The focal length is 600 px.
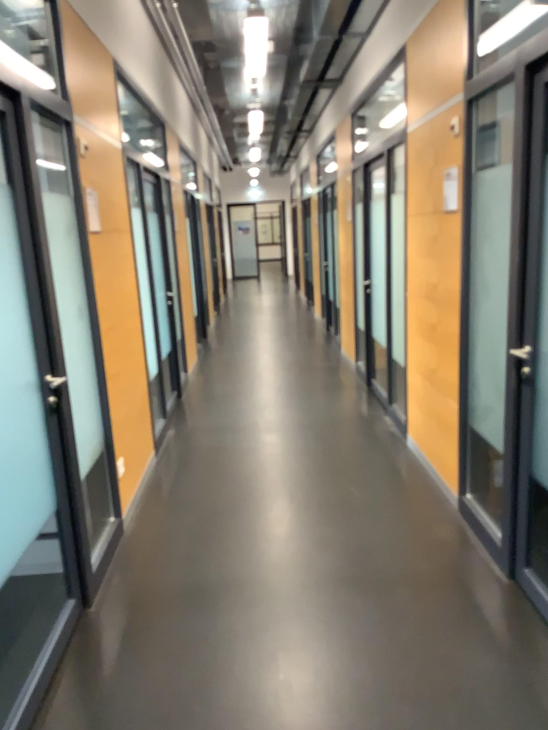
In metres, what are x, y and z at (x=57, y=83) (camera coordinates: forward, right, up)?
(2.62, -0.95, 1.21)

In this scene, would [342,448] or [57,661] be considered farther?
[342,448]

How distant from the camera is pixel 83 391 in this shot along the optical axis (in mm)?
2697

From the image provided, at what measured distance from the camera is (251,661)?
2.15 meters

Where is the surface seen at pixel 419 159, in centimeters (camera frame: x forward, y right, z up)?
(351, 86, 116)

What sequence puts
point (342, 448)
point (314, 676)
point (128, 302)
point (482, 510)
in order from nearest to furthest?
point (314, 676)
point (482, 510)
point (128, 302)
point (342, 448)

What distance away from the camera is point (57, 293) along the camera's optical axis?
2.51 metres

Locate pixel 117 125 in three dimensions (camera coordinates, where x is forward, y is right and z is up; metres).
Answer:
(3.61, -0.94, 1.40)

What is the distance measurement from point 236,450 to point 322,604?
1.92 metres

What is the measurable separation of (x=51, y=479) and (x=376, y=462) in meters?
2.32

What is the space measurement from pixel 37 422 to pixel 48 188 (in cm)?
101

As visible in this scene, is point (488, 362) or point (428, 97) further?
point (428, 97)

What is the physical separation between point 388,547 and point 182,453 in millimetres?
1885

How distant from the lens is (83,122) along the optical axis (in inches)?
119

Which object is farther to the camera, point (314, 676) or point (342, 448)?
point (342, 448)

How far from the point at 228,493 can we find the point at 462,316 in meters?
1.70

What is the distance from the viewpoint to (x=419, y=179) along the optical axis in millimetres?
3537

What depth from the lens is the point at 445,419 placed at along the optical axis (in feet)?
10.6

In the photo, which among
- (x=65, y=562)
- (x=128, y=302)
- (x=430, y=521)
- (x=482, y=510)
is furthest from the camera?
(x=128, y=302)

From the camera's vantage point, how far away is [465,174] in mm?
2803

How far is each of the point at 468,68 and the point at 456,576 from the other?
7.49ft

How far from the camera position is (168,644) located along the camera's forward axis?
2273 millimetres

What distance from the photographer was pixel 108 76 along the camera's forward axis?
3.50 m
